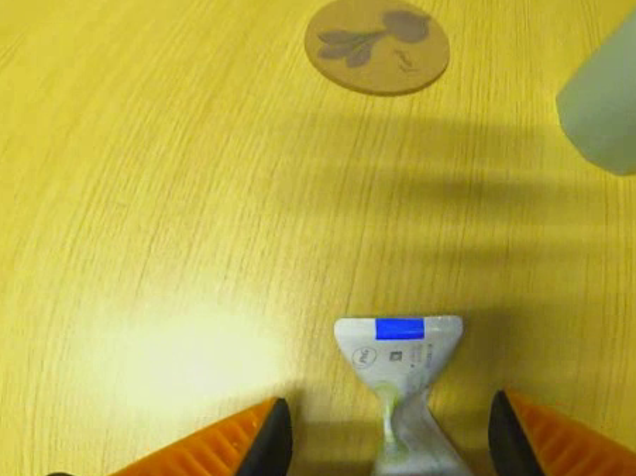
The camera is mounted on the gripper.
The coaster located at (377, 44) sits 23.0 cm from the camera.
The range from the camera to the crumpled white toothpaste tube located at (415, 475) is 13.9 cm.
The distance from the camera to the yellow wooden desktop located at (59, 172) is 20.2 cm.
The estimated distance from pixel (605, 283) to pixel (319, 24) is 22.7 cm.
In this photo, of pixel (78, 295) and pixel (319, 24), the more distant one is pixel (319, 24).
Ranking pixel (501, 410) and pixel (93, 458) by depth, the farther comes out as pixel (93, 458).
